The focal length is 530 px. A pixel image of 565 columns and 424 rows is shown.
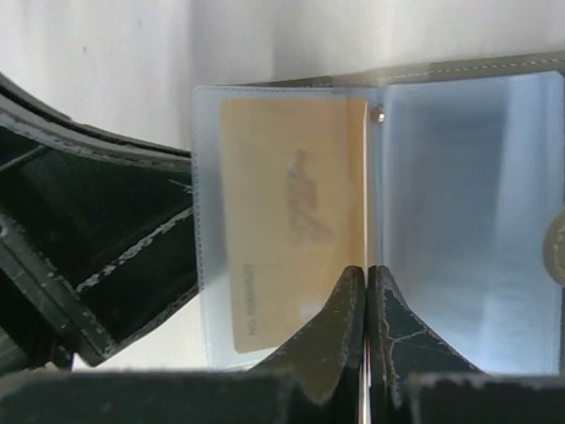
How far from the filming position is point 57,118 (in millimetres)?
177

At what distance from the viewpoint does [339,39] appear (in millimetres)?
199

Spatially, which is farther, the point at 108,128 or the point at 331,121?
the point at 108,128

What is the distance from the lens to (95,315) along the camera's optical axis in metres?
0.165

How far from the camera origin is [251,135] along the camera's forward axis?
0.534ft

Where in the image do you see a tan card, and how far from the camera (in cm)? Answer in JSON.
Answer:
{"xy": [284, 215], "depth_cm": 16.9}

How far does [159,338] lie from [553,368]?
0.196 m

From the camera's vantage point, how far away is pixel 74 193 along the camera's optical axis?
0.167m

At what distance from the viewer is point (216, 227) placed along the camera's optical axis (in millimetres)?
166

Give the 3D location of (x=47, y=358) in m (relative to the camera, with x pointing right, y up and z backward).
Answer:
(-0.064, -0.040, -0.158)

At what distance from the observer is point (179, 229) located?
178 mm

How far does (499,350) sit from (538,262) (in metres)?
0.034

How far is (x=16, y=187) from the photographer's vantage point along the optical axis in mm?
160

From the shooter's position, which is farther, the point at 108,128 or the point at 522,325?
the point at 108,128

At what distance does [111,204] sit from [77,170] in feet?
0.044

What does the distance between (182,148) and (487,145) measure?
0.142 meters

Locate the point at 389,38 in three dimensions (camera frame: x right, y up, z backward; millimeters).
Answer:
(39, 62, -186)

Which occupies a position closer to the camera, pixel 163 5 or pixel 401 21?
pixel 401 21

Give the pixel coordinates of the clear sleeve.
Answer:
(209,225)
